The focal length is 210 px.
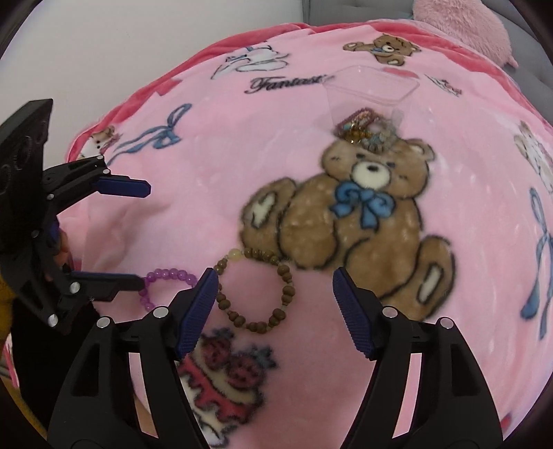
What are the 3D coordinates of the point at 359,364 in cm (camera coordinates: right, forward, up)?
(5.7, 11.0, -9.9)

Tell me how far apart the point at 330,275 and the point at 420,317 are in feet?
0.26

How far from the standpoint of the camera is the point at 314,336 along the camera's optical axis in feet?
0.42

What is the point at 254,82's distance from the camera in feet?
1.13

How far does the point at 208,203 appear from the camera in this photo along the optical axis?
0.21m

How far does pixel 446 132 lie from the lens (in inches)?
8.04

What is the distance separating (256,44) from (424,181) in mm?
722

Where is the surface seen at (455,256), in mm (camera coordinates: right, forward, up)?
(151, 127, -32)

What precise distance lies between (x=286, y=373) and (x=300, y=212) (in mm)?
130

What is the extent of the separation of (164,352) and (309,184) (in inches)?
7.04

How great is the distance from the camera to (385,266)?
0.14 m

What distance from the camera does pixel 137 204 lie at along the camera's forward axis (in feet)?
0.77

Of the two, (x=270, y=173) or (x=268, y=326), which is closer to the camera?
(x=268, y=326)

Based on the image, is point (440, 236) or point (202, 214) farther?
point (202, 214)

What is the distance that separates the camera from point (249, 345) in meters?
0.13

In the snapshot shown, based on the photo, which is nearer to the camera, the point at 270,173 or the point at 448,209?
the point at 448,209

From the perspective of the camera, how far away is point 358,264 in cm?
15.0

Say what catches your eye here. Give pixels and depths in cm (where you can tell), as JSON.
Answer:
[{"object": "pink blanket", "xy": [194, 180], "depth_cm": 23.7}, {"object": "printed teddy bear", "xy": [349, 220], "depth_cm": 17.0}, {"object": "brown wooden bead bracelet", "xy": [255, 290]}]
